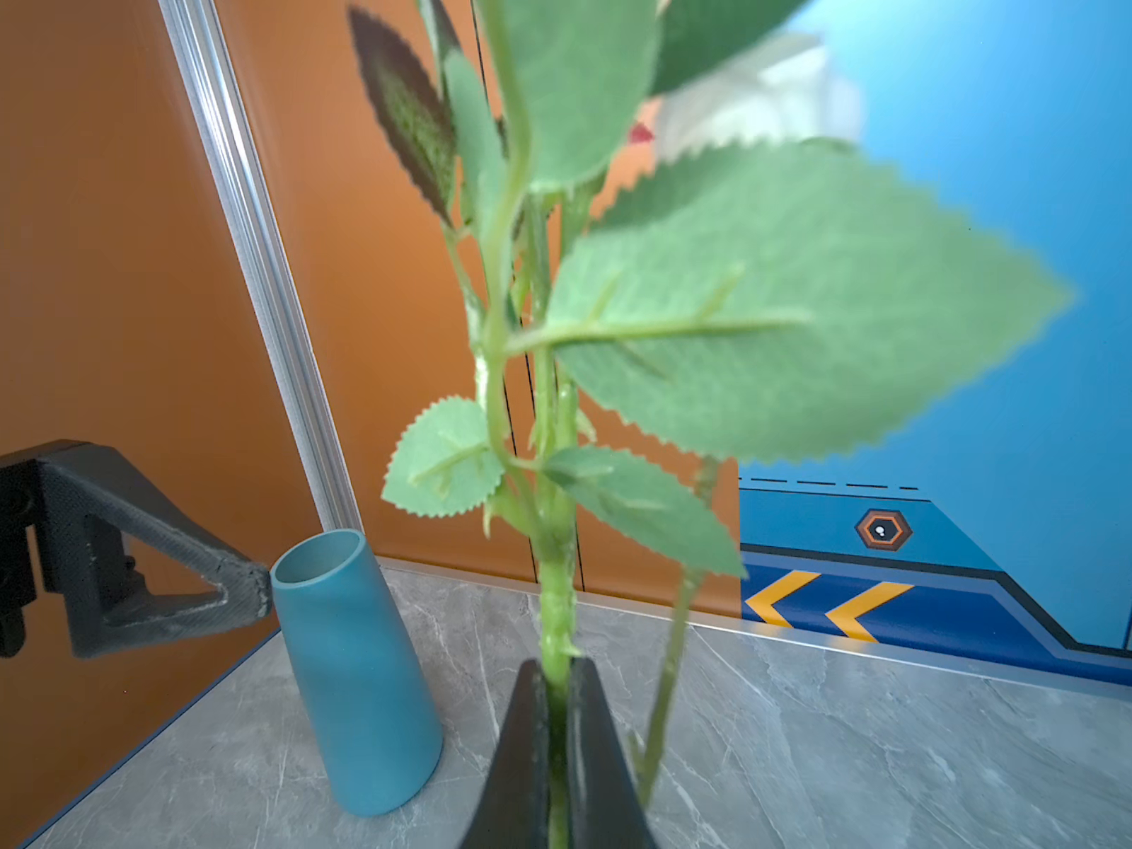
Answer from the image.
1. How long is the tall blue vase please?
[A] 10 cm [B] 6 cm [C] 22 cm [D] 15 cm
C
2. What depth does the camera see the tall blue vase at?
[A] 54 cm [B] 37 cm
B
